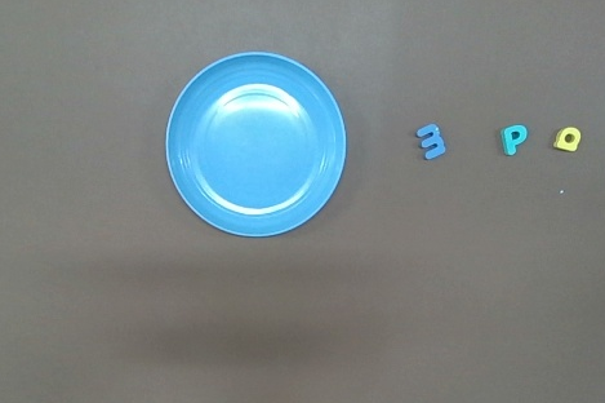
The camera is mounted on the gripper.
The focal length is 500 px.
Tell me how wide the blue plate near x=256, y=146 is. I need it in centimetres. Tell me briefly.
The real width of the blue plate near x=256, y=146 is roughly 19.8 centimeters.
